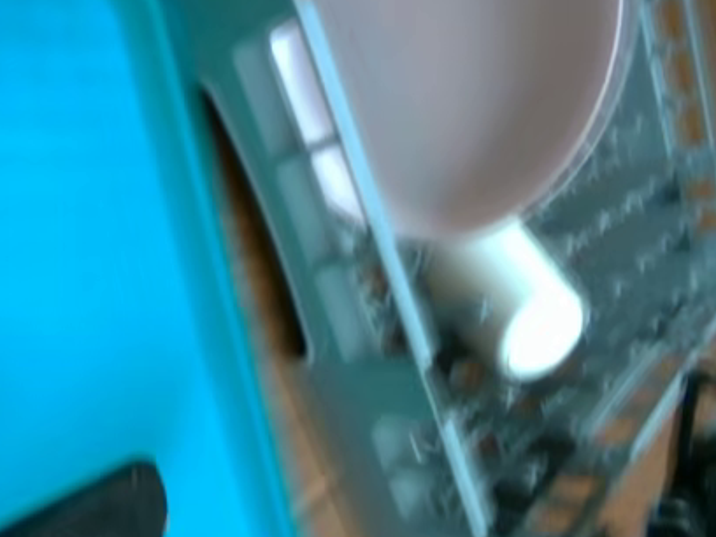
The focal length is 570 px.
Relative to the camera, is the surface at column 602, row 283 farther off than the surface at column 309, row 0? yes
what depth is the surface at column 353, row 253 at
Reply in plain English. Around 27.2 centimetres.
The surface at column 709, row 16 is how far from the camera? Reply in plain English. The surface at column 709, row 16 sits about 69.3 centimetres away.
Tell me which of the surface at column 0, row 171 and the surface at column 190, row 244 is more distant from the lens. Reply in plain English. Farther: the surface at column 190, row 244
How far from the camera would you say the surface at column 427, row 397 is? Reply in plain English. Close to 26.9 centimetres.
Quick check: how far is the surface at column 353, row 253 from the surface at column 309, row 0? Reply in plain English. Around 10.9 centimetres.
